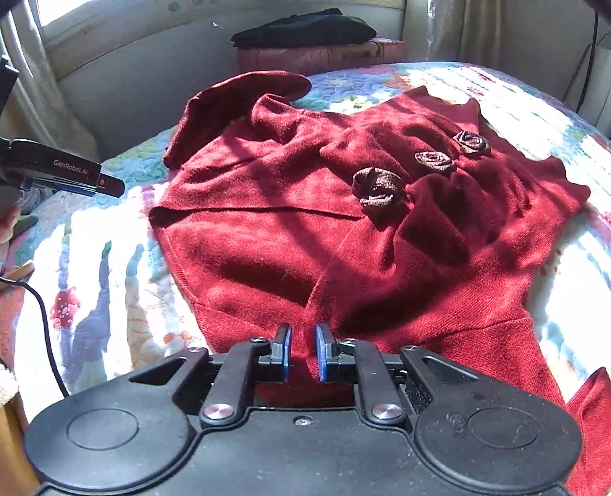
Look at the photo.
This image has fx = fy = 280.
I want to know how far the spot at (184, 378) is from the camera.

It's 7 centimetres away.

How far is the spot at (325, 185) from me, looking through this camera?

It's 27 centimetres away.

depth of the spot at (129, 324)

About 20 centimetres.

